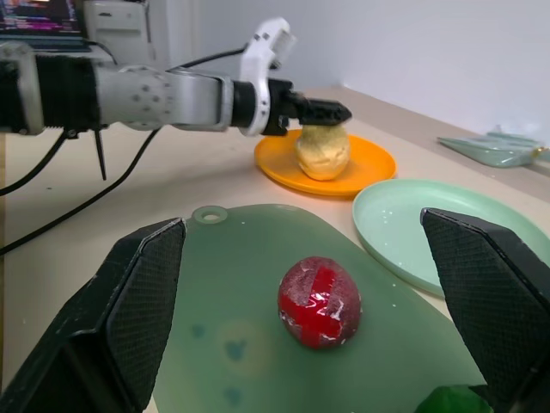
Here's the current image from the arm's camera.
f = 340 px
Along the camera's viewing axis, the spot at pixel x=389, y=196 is 41.2cm out.
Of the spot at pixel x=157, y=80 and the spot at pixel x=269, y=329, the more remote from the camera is the spot at pixel x=157, y=80.
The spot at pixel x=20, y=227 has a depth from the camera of 32.9cm.
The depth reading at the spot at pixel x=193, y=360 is 22.4cm.
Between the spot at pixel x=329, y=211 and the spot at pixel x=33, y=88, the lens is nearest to the spot at pixel x=33, y=88.
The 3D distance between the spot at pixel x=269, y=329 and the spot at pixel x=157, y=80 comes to 22.9cm.
